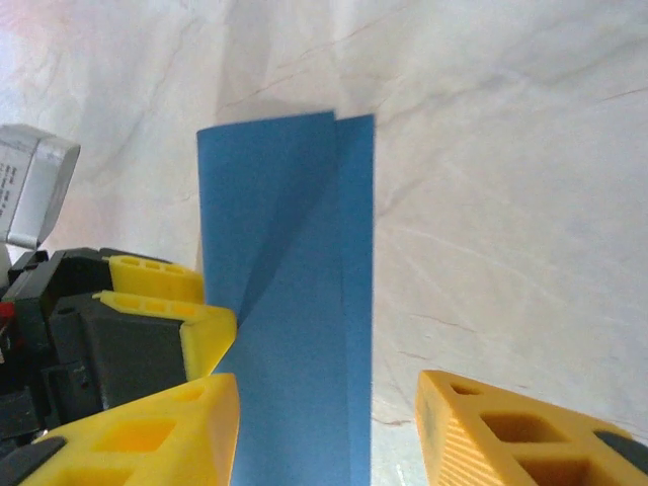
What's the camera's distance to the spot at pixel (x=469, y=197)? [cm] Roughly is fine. 14
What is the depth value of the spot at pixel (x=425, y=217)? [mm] 152
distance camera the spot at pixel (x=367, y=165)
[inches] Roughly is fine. 7
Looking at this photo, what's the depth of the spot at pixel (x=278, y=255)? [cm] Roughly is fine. 19
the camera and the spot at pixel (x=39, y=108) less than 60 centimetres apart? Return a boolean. true
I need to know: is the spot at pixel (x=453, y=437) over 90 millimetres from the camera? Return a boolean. false
